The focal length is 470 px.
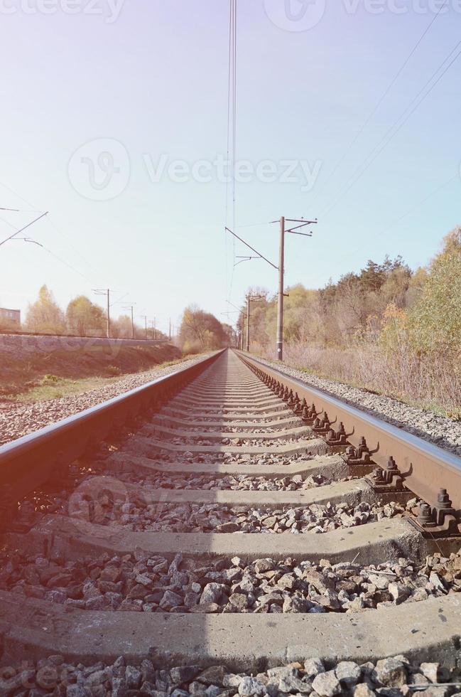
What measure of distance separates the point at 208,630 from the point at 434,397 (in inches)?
299

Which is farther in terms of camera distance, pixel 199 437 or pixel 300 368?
pixel 300 368

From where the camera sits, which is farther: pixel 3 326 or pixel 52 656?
pixel 3 326

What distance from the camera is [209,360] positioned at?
21.4m

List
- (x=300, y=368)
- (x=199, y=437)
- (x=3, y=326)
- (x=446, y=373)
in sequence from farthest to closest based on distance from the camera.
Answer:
(x=3, y=326) > (x=300, y=368) > (x=446, y=373) > (x=199, y=437)

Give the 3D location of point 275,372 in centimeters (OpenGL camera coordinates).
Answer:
(87, -45, -901)

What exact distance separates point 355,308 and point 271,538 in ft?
137

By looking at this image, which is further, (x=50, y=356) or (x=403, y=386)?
(x=50, y=356)

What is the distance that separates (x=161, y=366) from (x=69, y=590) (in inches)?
776

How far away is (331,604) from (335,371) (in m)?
12.8

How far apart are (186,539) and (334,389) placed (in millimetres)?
6333

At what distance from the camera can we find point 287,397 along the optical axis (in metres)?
6.38

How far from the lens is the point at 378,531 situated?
6.48 ft

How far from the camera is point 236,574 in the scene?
5.91 ft

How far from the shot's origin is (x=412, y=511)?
216cm

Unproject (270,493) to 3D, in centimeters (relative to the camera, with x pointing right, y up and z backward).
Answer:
(23, -81, -265)

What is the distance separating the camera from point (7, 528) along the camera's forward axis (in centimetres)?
193

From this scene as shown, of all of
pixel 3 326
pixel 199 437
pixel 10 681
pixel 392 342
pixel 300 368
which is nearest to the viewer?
pixel 10 681

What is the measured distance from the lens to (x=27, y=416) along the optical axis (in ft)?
19.9

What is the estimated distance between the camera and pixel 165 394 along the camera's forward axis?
6539 millimetres

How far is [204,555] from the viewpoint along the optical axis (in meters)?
1.93

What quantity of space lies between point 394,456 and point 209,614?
1501 mm

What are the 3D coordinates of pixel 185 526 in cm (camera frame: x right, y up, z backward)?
(-22, -84, -224)
